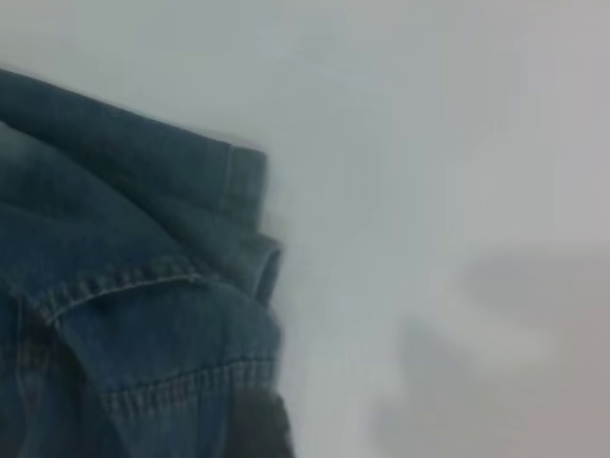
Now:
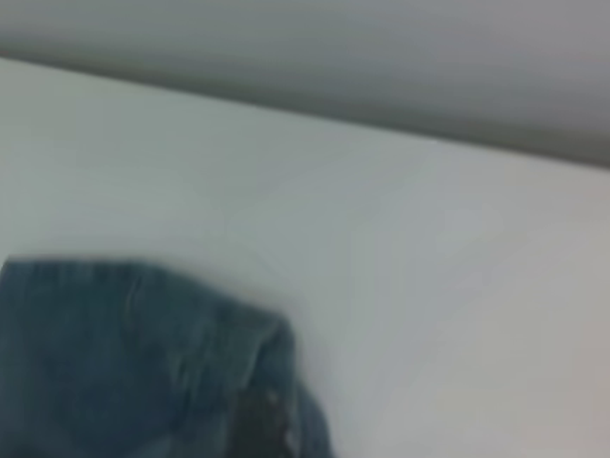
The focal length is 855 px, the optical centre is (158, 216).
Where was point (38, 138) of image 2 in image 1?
out of view
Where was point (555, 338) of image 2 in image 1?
[461, 218]
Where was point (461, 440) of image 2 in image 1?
[318, 387]
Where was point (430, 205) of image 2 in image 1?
[274, 5]
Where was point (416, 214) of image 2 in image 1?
[252, 24]
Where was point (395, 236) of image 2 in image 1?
[220, 63]
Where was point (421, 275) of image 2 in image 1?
[261, 127]
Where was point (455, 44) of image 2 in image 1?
out of view
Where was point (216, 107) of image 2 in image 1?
out of view
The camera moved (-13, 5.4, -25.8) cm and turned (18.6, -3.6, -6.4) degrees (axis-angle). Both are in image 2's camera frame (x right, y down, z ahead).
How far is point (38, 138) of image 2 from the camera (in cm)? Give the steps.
In image 1: out of view, so can't triangulate
Depth ≈ 81.1 cm
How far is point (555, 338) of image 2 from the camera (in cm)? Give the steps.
In image 1: (461, 218)
Lens distortion: small
Corrected for the turn = (461, 218) rotated by (-18.6, 3.6, 6.4) degrees = (526, 551)
Parallax in y = 551 - 338 = 213 px
Pixels from centre = 551 - 216 = 335 px
Depth = (focal length * move down - pixels from centre * move ahead) / parallax = (855 * 5.4 - 335 * (-25.8)) / 213 = (4617 - (-8643)) / 213 = 13260 / 213 = 62.3 cm
